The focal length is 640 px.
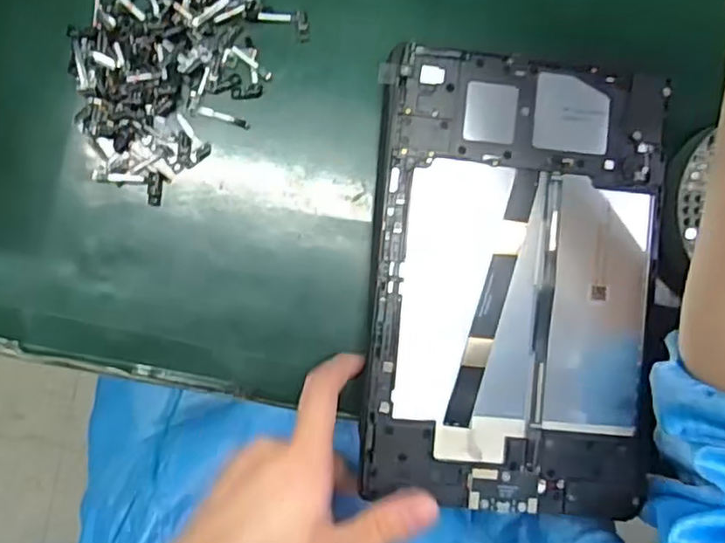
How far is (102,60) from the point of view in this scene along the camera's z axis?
1.114 ft

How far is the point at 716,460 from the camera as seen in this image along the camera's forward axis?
0.984 ft

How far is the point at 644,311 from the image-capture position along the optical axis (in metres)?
0.356

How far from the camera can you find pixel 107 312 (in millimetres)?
349

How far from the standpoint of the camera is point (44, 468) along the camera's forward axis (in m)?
1.040

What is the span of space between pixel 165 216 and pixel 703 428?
0.948 feet

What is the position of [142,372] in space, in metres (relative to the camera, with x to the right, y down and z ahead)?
(-0.121, 0.055, 0.352)

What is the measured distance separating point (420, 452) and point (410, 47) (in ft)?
0.702

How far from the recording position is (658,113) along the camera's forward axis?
354 millimetres

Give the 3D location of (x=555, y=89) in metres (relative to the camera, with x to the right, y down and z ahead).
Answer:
(0.106, -0.100, 0.352)

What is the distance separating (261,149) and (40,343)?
0.528 ft

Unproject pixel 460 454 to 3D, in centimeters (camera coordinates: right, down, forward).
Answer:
(5.1, 9.6, 34.6)

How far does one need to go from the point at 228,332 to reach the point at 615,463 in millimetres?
221

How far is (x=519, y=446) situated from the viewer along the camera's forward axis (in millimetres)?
348

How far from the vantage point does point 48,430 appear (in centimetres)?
109.9

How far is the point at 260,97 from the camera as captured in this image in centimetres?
35.6

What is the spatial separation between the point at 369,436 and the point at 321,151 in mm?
157

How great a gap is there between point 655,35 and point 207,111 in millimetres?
248
